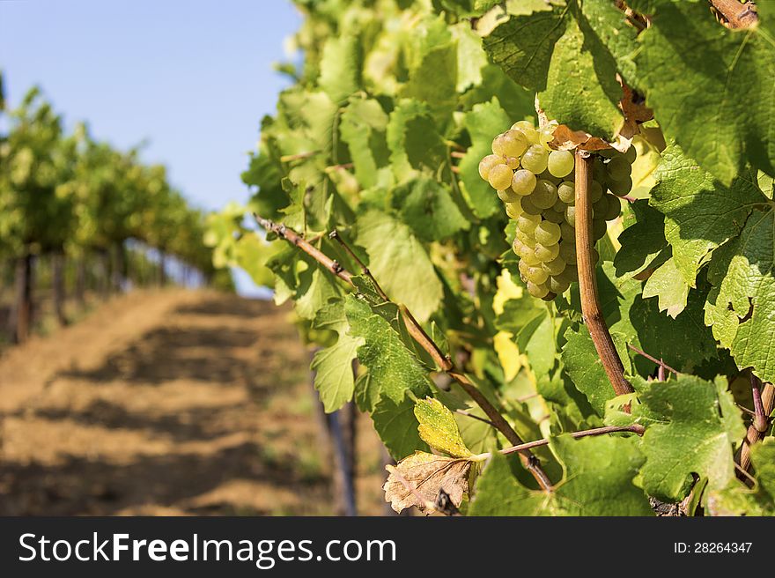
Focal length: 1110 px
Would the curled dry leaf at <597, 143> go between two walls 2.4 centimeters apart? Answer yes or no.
no
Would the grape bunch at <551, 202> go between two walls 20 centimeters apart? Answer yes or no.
yes
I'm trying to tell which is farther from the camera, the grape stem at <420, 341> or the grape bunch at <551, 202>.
grape stem
